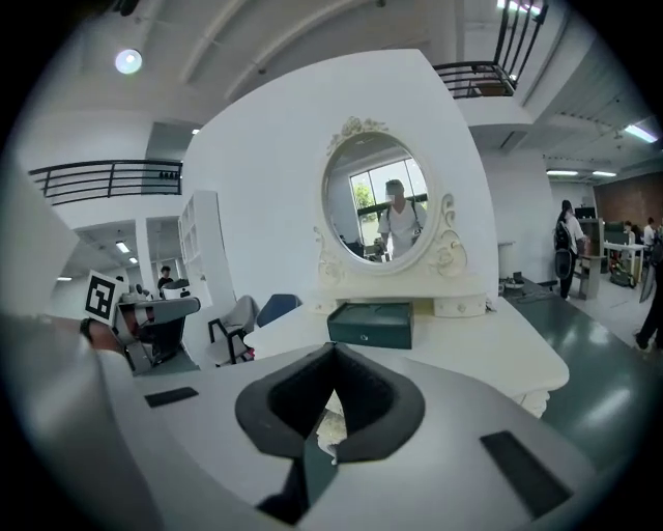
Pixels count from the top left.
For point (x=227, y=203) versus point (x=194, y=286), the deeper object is point (x=194, y=286).
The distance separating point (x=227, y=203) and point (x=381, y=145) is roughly 53.6 inches.
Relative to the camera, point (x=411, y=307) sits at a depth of 17.7 inches.
